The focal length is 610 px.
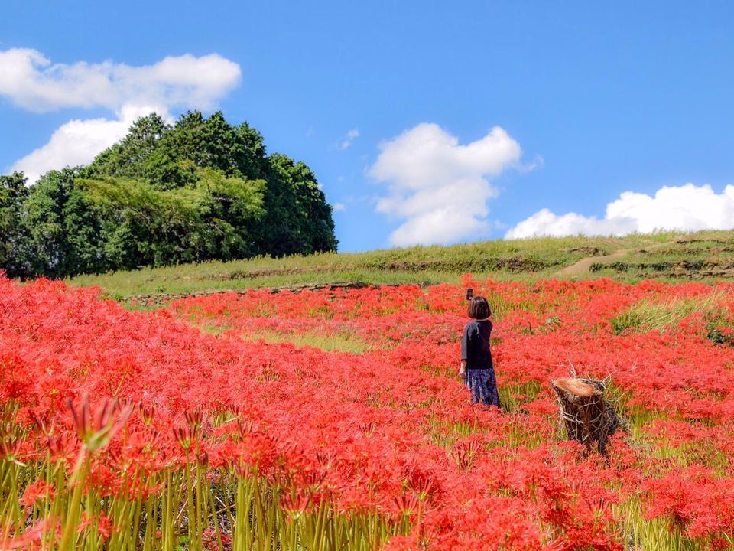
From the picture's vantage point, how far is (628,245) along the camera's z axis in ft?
99.3

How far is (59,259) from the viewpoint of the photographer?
35.1 meters

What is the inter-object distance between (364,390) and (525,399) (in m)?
2.97

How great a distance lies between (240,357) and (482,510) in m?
4.42

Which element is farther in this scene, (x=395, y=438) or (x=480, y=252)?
(x=480, y=252)

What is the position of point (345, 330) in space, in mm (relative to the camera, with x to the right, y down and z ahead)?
(-508, 1276, 14136)

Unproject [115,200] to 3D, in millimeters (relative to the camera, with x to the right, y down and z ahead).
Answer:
(-13842, -4095, 33352)

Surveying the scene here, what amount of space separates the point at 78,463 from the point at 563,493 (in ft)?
7.33

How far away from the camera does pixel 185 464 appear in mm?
2281

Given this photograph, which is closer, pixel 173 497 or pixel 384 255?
pixel 173 497

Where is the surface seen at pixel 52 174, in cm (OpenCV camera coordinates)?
(-1842, -589, 3556)

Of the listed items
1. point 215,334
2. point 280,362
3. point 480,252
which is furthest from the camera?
point 480,252

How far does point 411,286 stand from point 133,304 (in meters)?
8.47

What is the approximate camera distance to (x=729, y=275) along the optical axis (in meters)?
21.4

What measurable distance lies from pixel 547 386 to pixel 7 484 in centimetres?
722

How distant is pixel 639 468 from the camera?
5534 millimetres

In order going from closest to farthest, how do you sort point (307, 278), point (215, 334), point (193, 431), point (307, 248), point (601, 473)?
point (193, 431)
point (601, 473)
point (215, 334)
point (307, 278)
point (307, 248)

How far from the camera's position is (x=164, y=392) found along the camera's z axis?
3214 millimetres

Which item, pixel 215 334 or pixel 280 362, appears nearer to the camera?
pixel 280 362

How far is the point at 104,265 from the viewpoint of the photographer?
1382 inches

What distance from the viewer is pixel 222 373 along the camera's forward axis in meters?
4.79

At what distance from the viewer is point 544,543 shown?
8.34 ft

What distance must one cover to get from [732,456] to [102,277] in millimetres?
27023
